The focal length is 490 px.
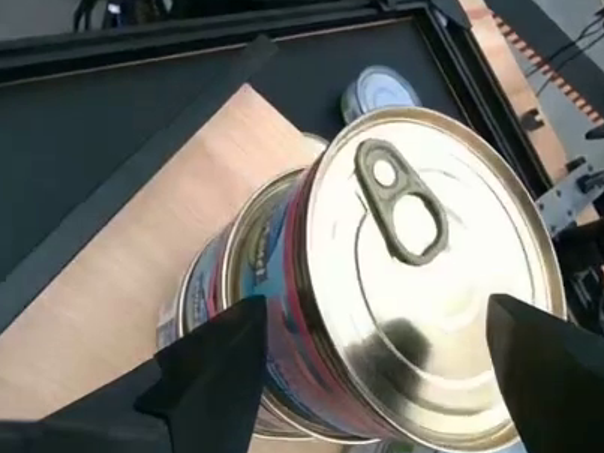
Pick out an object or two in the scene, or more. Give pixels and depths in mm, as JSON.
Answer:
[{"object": "red-labelled tin", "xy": [421, 285], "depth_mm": 118}]

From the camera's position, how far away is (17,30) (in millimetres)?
1232

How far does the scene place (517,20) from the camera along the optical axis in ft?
9.429

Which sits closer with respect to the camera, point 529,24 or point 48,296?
point 48,296

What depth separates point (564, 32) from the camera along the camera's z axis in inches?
124.88

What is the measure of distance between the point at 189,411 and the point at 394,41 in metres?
0.607

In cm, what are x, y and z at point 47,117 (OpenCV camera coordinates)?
(-18.1, -7.7, 35.5)

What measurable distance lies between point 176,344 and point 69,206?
30.1cm

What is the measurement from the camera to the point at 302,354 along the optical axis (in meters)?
0.110

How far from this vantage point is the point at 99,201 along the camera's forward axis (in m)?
0.177

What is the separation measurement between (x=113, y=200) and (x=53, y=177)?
198 millimetres

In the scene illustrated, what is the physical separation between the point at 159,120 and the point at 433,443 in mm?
353

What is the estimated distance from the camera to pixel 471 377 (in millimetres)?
115

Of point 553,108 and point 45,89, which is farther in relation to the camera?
point 553,108

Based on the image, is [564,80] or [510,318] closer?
[510,318]

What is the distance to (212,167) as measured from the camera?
24.1 centimetres

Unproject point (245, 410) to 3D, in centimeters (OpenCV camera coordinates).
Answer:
(-1.0, 3.4, 8.9)

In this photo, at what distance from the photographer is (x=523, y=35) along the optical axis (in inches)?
112.36
